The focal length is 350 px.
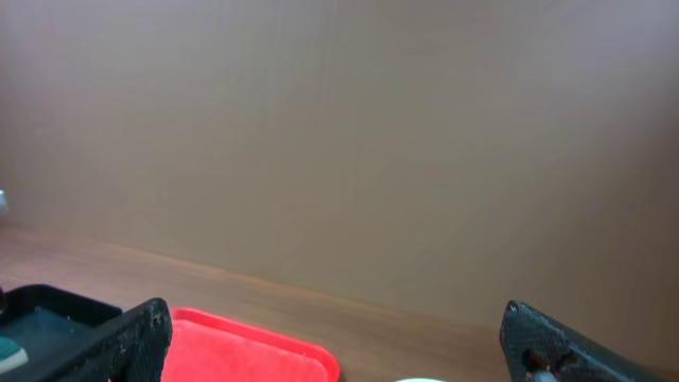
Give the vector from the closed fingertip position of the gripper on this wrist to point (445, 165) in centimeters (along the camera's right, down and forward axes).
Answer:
(17.9, -7.6, 47.3)

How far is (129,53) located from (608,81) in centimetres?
81.9

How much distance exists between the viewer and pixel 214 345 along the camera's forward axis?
1.581 ft

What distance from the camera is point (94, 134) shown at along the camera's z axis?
72.3 cm

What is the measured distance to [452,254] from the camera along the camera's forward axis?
0.594 meters

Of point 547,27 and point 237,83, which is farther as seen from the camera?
point 237,83

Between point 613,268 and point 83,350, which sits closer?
point 83,350

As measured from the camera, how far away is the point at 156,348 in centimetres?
8.7

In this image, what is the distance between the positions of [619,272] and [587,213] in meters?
0.107

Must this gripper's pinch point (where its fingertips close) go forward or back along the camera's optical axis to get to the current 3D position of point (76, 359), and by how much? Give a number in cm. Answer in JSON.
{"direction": "back", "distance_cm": 3.3}

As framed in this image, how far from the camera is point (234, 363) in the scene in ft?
1.491

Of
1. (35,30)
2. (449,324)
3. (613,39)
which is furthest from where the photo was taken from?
(35,30)

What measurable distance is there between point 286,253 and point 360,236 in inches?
5.93

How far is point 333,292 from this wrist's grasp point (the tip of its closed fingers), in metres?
0.590

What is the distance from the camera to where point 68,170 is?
29.92 inches

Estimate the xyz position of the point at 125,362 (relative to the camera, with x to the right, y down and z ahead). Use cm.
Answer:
(-4.7, 3.9, 7.6)

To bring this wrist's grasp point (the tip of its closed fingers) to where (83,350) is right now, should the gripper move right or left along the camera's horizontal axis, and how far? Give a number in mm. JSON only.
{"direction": "left", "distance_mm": 47}

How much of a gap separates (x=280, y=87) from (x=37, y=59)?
0.551 metres

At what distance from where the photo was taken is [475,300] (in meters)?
0.599

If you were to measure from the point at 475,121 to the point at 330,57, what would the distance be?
0.849ft

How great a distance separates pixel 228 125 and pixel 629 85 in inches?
25.19

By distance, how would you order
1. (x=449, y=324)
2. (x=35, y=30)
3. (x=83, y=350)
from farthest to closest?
(x=35, y=30)
(x=449, y=324)
(x=83, y=350)

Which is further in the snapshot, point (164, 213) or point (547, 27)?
point (164, 213)

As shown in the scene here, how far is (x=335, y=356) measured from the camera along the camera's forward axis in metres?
0.496

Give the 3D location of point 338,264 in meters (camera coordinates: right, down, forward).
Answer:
(0.005, 0.141, 0.647)

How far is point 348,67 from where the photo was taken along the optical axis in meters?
0.572

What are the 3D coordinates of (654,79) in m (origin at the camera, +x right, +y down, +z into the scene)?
(0.443, -0.154, 0.475)
